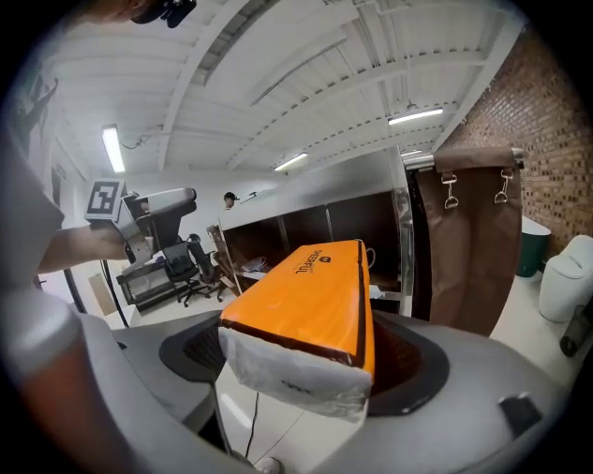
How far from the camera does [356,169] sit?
234 mm

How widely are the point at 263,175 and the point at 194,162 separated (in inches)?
93.55

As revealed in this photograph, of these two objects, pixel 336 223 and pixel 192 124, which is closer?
pixel 336 223

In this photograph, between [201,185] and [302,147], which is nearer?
[201,185]

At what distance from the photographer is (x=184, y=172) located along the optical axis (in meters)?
2.705

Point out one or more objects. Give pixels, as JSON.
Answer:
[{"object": "orange box", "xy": [311, 304]}]

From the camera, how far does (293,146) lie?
3.739 m

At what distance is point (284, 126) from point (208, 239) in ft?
9.971

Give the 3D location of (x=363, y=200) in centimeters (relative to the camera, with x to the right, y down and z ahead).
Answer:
(31.8, -17.3, 62.7)

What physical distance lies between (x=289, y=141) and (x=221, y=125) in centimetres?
188.4

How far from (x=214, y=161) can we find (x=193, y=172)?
66.3 cm

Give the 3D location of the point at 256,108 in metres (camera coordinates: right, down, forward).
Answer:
(-0.688, -2.181, 1.854)

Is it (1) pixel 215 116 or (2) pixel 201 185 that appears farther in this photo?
(2) pixel 201 185

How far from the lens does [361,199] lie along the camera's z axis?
0.633m

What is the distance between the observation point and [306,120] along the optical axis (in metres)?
2.553

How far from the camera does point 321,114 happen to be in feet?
7.934

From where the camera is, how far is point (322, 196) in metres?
0.290

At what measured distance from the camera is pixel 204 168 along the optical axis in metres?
3.136
